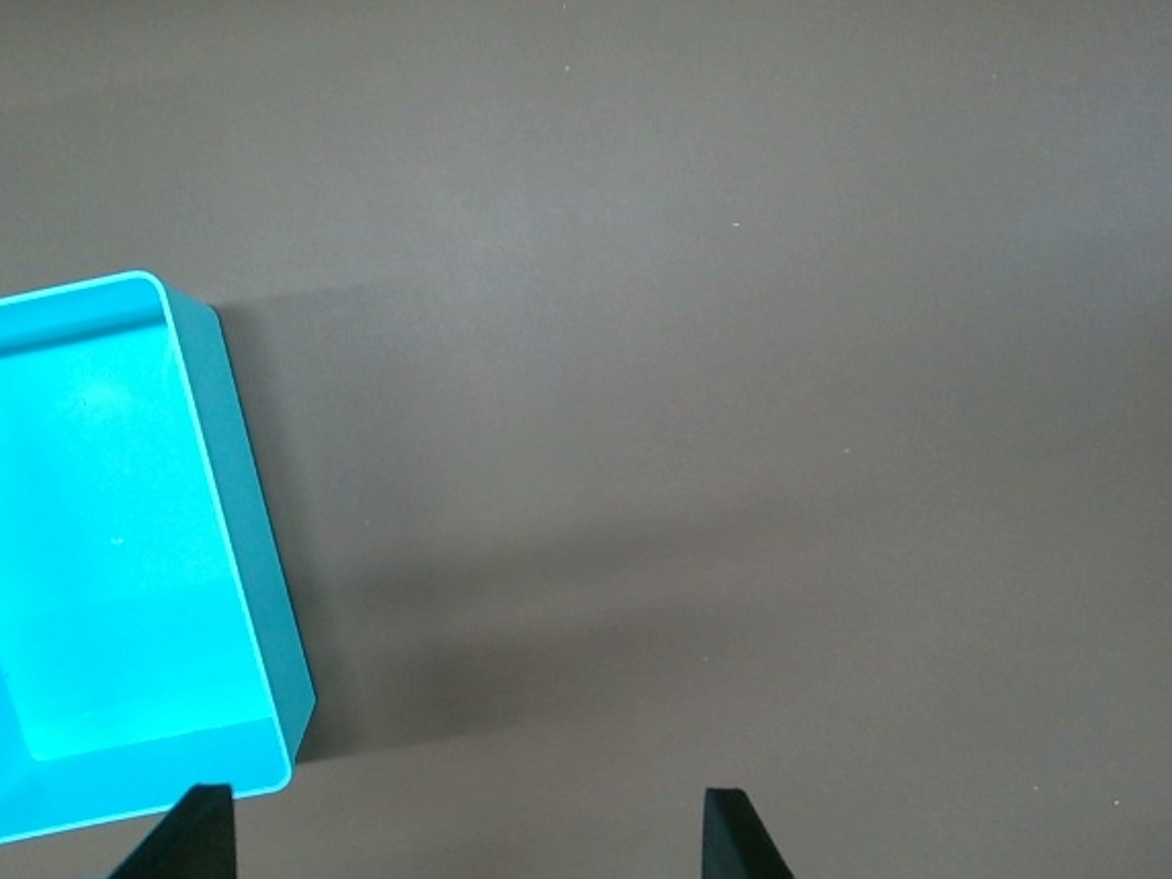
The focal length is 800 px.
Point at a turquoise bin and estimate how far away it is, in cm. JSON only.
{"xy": [80, 650], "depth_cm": 57.5}
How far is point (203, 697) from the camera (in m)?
0.584
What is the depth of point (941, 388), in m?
0.547
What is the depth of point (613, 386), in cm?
54.5
